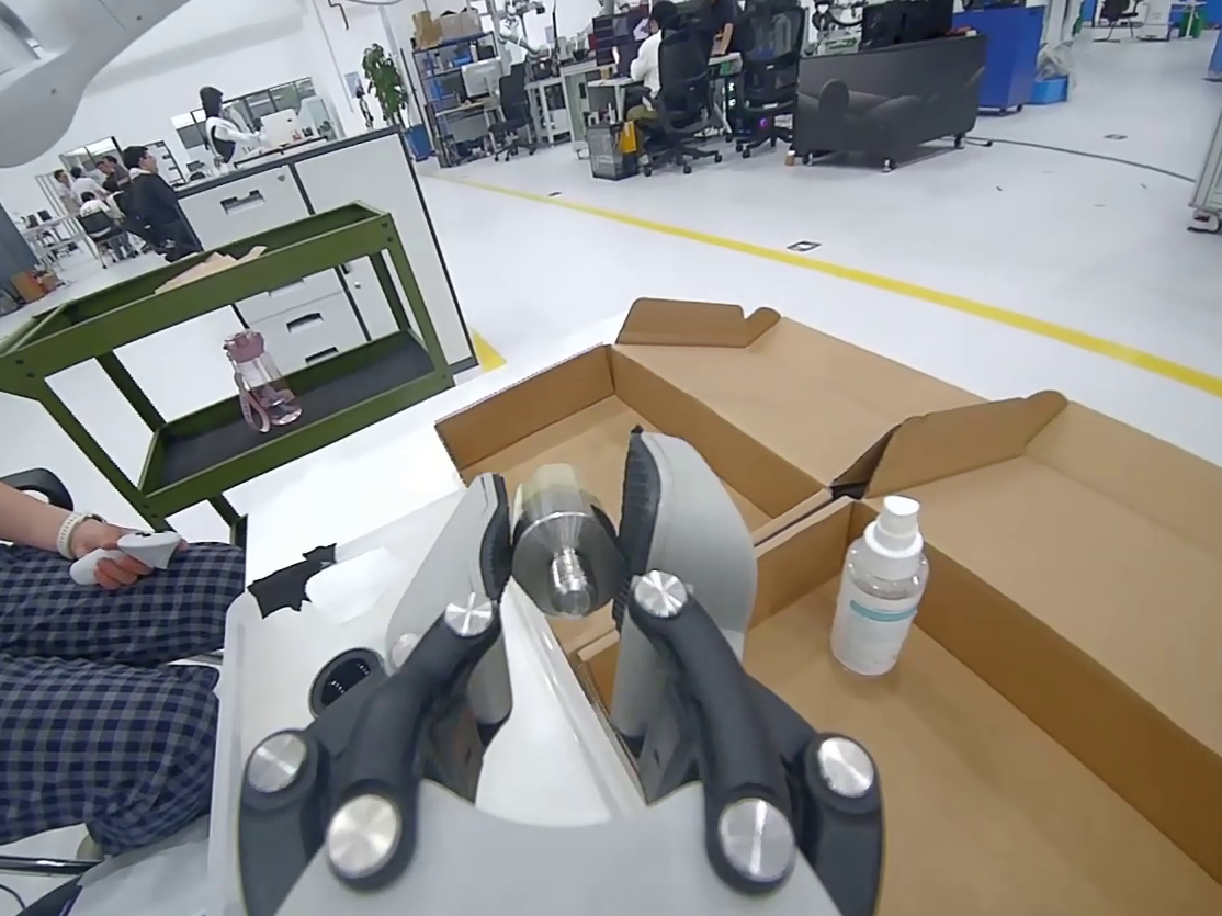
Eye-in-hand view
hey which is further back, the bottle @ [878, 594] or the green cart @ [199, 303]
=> green cart
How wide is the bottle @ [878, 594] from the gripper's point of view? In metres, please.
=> 0.040
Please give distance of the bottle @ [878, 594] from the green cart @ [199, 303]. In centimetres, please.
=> 102.1
